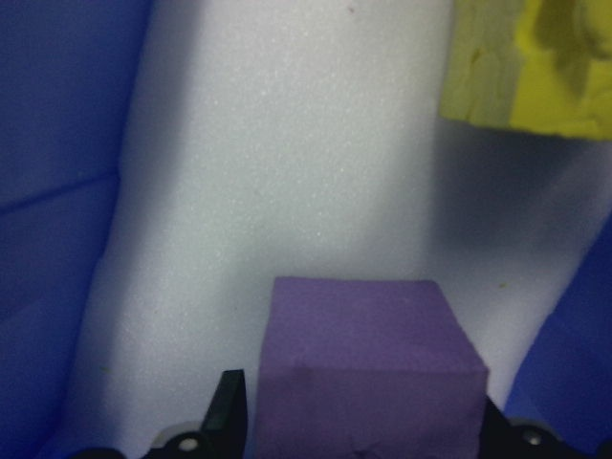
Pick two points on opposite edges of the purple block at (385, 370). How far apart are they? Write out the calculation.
Physical span ≈ 5.8 cm
Edges: (259, 367), (487, 374)
Span in the image = √((487 − 259)² + (374 − 367)²) = 228 px
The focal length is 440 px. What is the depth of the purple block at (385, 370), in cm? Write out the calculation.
Distance from the camera = focal length × physical span ÷ span in the image = 440 × 5.8 ÷ 228 = 11.2 cm
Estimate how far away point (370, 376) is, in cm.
11.2
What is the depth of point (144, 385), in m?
0.18
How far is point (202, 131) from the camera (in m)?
0.15
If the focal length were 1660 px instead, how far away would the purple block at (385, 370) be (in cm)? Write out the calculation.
Distance from the camera = focal length × physical span ÷ span in the image = 1660 × 5.8 ÷ 228 = 42.2 cm
